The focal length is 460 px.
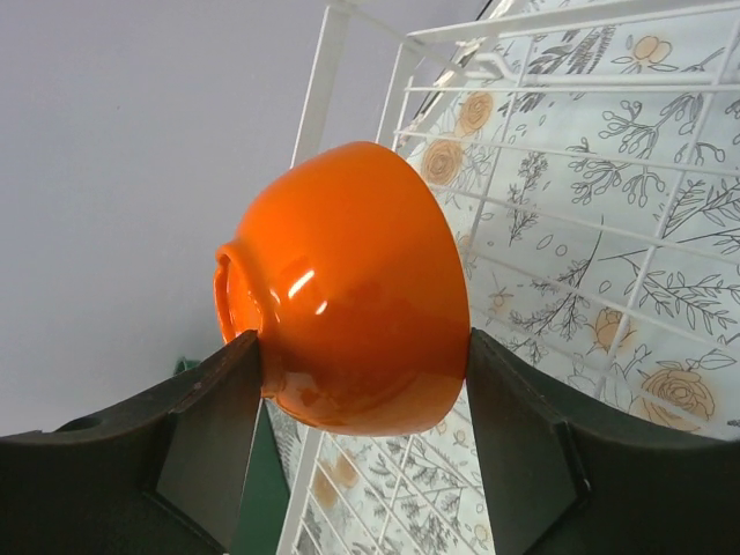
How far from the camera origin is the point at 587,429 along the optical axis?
0.232 feet

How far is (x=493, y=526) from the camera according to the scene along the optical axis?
11.4cm

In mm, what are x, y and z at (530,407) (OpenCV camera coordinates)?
(31, 24, 87)

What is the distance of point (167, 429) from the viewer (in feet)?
0.25

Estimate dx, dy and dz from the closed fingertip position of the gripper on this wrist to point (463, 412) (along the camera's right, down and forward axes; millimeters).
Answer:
(59, 61, 132)

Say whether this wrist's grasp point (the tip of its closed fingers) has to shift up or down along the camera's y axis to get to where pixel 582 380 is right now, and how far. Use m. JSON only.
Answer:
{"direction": "down", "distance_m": 0.029}

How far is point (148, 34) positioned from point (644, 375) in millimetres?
312

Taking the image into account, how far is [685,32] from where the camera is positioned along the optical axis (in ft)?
0.65

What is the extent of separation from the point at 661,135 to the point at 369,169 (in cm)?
14.7

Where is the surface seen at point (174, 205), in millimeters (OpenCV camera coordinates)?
(-160, -63, 367)

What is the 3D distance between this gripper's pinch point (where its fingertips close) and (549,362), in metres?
0.13

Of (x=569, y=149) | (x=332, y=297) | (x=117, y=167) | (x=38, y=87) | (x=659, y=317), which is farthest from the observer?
(x=117, y=167)

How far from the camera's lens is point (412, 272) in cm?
12.9

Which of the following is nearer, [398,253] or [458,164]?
[398,253]

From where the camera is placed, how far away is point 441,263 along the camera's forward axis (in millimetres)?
132

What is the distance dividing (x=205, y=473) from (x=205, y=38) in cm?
26.1

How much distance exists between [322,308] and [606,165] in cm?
17.4

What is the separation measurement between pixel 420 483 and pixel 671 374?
0.581ft

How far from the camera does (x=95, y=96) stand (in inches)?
10.87

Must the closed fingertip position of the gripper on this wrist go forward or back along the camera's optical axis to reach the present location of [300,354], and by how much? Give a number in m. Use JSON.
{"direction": "back", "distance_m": 0.019}

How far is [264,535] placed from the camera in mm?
404

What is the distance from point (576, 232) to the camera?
0.23 m

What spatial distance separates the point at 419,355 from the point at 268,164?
0.895 ft

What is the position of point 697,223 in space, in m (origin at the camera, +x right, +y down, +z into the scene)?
(0.137, -0.025, 0.188)

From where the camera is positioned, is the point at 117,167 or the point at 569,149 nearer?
the point at 569,149

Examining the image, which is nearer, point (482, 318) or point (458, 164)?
point (482, 318)

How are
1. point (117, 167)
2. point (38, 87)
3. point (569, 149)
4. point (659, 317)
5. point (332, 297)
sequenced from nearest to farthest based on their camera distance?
point (332, 297)
point (659, 317)
point (569, 149)
point (38, 87)
point (117, 167)
